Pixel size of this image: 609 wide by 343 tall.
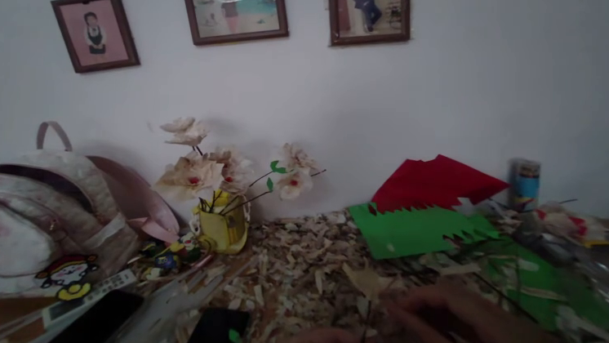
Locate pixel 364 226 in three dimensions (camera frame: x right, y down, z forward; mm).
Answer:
(118, 141, 593)

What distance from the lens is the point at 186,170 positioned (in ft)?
1.105

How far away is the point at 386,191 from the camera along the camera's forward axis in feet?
2.080

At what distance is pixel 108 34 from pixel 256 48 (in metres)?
0.331

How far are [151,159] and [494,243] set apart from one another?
0.731m

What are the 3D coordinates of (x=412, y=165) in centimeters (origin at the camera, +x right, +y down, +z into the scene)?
(23.8, -2.2, 61.0)

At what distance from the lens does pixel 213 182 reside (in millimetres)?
325

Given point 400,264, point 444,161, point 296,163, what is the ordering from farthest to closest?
1. point 444,161
2. point 400,264
3. point 296,163

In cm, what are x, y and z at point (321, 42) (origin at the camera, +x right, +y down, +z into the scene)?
(3.8, -34.3, 45.7)

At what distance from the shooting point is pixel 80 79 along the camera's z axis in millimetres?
495

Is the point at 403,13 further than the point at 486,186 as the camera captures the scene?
No

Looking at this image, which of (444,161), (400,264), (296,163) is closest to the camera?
(296,163)

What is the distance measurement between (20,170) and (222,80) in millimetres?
475

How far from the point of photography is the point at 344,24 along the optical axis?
0.437m

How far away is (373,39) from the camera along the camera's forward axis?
17.89 inches

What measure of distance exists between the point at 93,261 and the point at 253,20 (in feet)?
2.133

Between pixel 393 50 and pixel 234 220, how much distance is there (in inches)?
21.90

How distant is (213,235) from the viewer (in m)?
0.558

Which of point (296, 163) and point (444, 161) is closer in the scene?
point (296, 163)

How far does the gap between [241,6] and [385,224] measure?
0.657 metres

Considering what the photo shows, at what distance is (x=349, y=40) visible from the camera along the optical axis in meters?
0.453

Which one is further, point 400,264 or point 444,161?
point 444,161

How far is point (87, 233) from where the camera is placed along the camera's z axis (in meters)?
0.468
